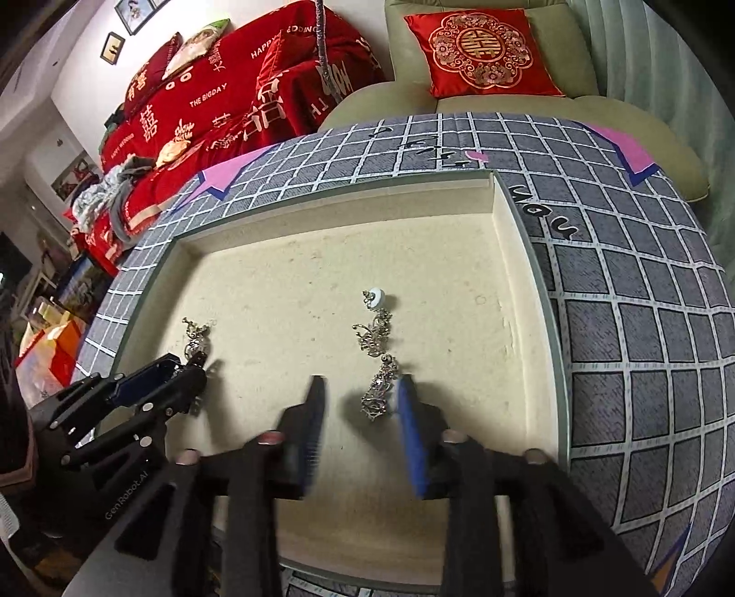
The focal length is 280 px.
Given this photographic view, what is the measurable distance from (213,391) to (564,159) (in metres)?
0.355

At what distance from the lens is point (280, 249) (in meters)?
0.212

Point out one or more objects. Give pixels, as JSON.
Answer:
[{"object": "chain earring", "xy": [379, 358]}]

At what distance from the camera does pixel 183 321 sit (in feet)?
0.677

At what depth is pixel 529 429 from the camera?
101 mm

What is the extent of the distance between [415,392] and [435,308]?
5.8 cm

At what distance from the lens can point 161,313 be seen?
21.6 centimetres

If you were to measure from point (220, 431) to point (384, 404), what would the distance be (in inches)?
3.94

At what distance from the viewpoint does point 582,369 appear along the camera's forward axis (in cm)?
10.7

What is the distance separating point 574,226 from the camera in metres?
0.150

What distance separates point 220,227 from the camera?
219 mm

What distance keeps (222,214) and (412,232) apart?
0.233 metres

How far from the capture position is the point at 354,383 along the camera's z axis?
0.139 m

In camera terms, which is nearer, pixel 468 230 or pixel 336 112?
pixel 468 230

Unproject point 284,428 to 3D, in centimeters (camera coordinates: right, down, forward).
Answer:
(-2.4, 3.6, 8.3)

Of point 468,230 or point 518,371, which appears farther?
point 468,230

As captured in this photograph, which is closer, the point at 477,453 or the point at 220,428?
the point at 477,453

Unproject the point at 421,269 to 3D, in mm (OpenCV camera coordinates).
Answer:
(37, -27, 164)
